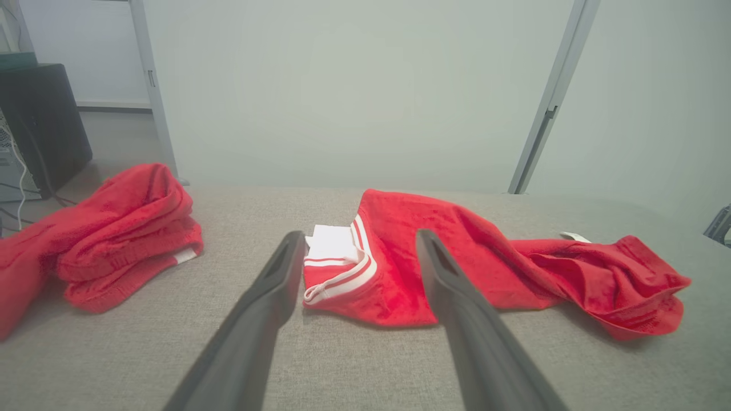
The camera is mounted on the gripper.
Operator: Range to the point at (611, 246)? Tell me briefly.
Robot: That's 35.7 cm.
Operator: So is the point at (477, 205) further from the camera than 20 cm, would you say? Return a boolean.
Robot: True
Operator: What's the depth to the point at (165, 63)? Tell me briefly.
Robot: The point at (165, 63) sits about 61.7 cm away.
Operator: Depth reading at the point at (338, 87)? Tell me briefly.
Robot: Depth: 68.0 cm.
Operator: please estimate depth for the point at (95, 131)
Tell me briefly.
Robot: Close to 191.9 cm.
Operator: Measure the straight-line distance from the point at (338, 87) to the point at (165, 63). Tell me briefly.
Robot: That's roughly 39.4 cm.
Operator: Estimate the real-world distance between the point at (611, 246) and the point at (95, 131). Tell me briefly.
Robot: I get 281.7 cm.
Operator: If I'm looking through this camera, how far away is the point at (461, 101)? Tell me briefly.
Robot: Its depth is about 72.7 cm.
